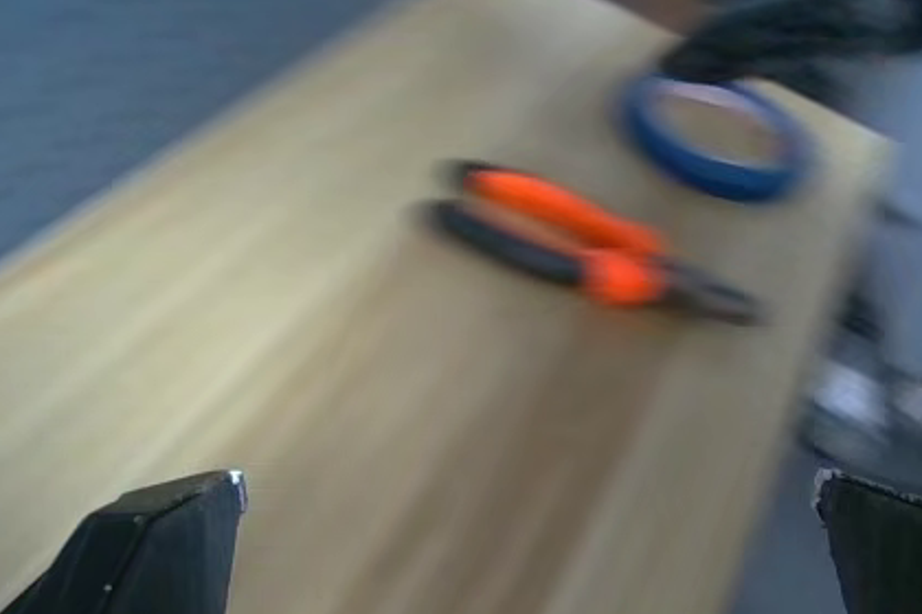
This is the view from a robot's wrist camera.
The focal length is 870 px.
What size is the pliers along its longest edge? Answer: 0.149 m.
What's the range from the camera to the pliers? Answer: 0.401 m.
